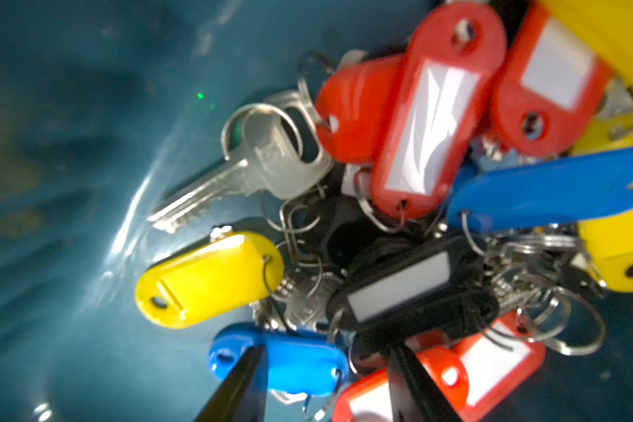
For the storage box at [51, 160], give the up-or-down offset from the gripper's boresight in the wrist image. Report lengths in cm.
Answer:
Up 6.8 cm
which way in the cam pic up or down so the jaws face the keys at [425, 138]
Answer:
Up
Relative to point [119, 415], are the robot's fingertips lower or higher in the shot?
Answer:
Higher
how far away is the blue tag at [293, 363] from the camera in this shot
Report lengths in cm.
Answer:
9.6 cm
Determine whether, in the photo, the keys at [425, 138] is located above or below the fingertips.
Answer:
Above
